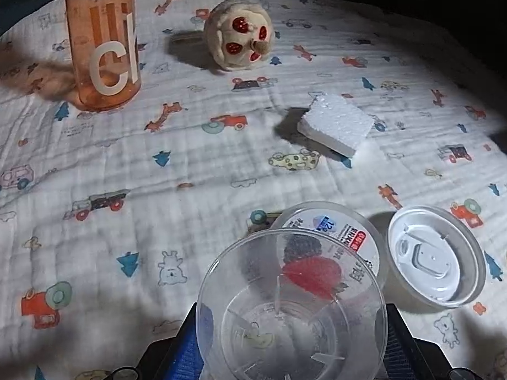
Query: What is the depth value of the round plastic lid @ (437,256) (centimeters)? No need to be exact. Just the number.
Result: 26
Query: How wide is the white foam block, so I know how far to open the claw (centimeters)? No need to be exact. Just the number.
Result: 6
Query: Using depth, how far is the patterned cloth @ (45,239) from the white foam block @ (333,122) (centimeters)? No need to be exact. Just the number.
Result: 27
